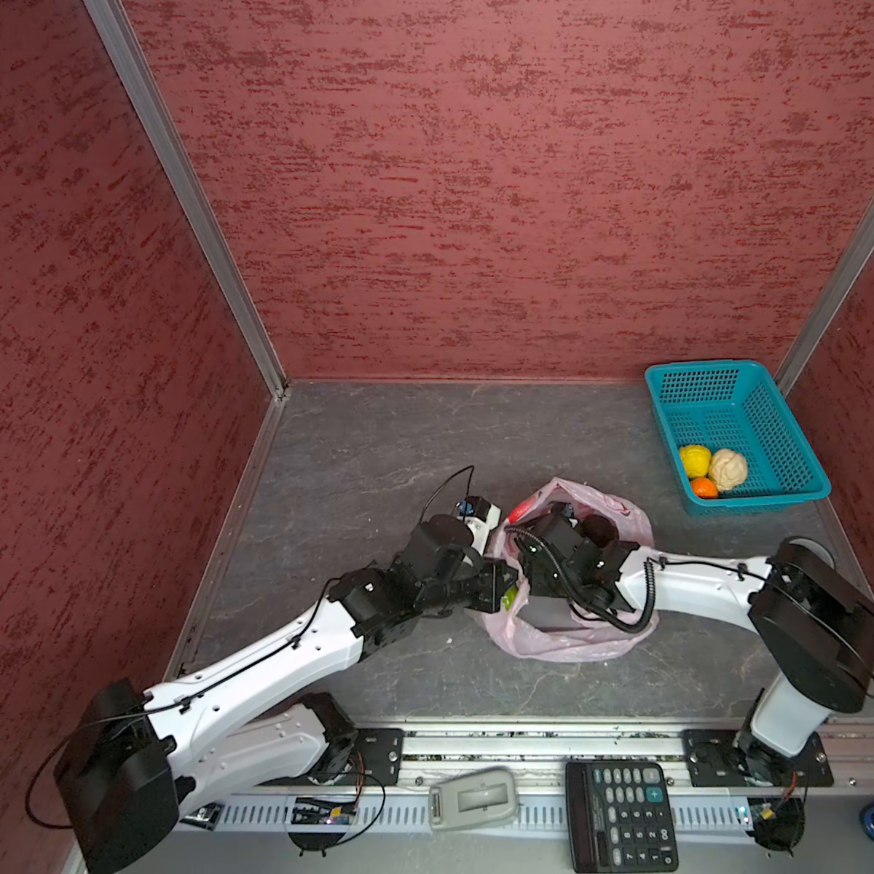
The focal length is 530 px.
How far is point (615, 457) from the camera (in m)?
1.119
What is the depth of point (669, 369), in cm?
114.6
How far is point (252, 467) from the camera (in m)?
1.143
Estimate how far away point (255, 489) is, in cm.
106.9
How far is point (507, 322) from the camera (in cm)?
113.6
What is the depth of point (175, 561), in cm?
90.0
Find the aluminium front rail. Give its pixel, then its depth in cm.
(445, 749), 76.8 cm
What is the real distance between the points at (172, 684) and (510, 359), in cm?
91.0
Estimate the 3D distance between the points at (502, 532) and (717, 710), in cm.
43.9
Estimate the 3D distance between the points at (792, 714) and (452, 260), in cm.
88.3
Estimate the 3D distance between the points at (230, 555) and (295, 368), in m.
0.471
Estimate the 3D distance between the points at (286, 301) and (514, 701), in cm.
88.2
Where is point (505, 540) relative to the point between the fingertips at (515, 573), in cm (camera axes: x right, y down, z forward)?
-1.5, -5.8, -4.3
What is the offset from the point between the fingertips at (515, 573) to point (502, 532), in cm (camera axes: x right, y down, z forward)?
-1.8, -7.1, -5.1
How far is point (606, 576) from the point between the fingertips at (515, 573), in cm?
17.7
